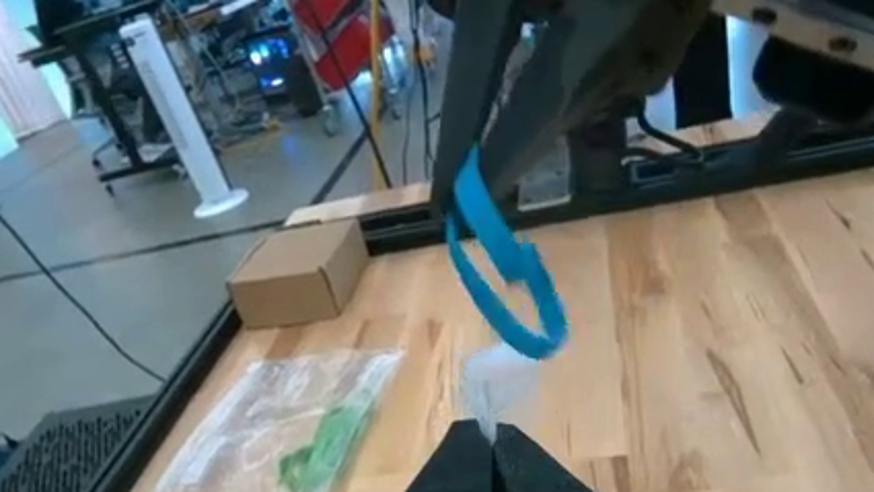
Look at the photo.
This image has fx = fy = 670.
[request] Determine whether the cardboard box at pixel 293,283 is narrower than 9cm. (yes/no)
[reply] no
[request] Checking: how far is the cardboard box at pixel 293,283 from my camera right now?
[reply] roughly 61.5cm
